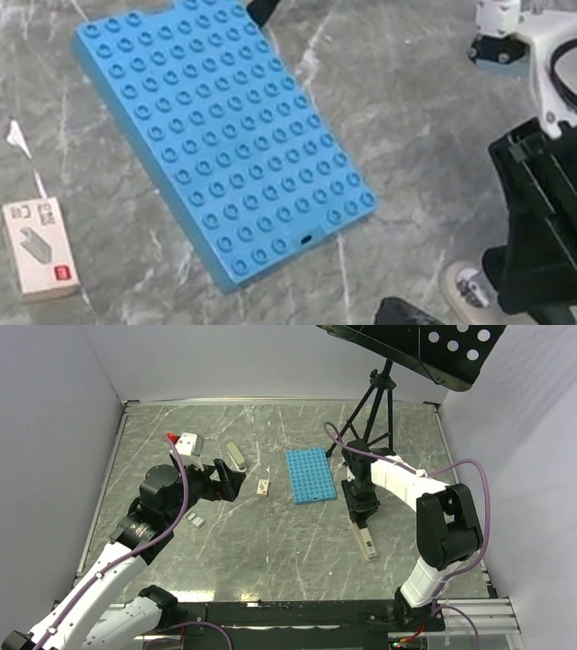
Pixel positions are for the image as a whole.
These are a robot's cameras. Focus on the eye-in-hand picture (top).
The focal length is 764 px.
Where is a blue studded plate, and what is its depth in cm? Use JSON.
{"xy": [228, 137], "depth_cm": 48.0}
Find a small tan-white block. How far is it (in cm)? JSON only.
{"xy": [37, 249], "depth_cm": 40.8}
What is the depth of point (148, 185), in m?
0.469
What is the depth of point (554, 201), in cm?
39.8
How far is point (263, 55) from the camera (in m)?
0.522
